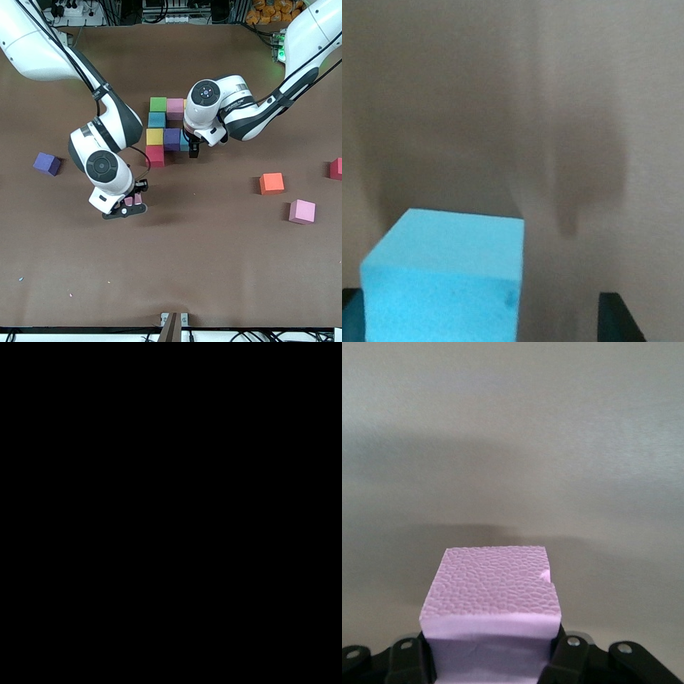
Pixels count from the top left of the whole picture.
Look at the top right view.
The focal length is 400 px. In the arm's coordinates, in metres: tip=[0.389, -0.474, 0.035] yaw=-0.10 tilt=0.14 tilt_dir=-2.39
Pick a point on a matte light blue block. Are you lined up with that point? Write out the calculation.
Matte light blue block: at (444, 313)
Going straight down, the gripper lands at: (481, 312)
Error right in the image ≈ -0.009 m
Error up in the image ≈ 0.013 m
Image right, in the arm's axes = (cos(yaw), sin(yaw)) = (cos(-0.10), sin(-0.10)) = (0.995, -0.100)
Image up, in the arm's axes = (-sin(yaw), cos(yaw)) = (0.100, 0.995)
Move = error right × image right + error up × image up = -0.009 × (0.995, -0.100) + 0.013 × (0.100, 0.995) = (-0.008, 0.014) m
Goal = tip + move = (0.389, -0.474) + (-0.008, 0.014) = (0.381, -0.460) m
Distance to move = √((-0.008)² + 0.014²) = 0.016 m
Lined up (within 0.02 m)? 0.016 < 0.02, so yes
